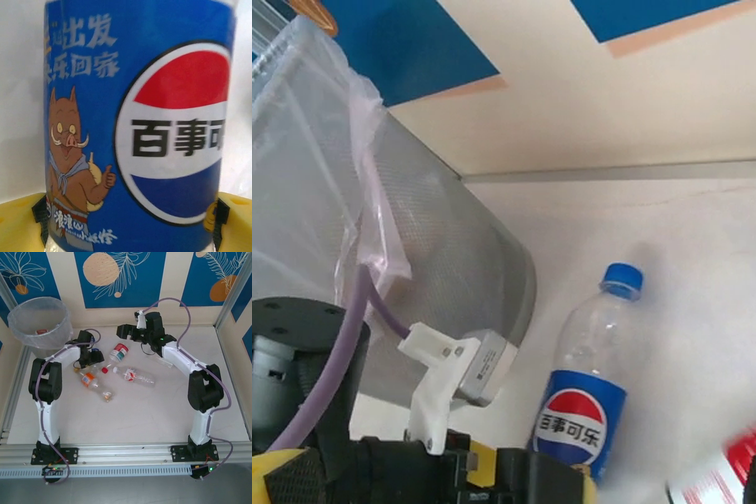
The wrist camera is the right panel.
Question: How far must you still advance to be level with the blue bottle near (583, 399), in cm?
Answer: About 19.3 centimeters

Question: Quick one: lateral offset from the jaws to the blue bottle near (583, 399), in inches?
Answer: 1.4 inches right

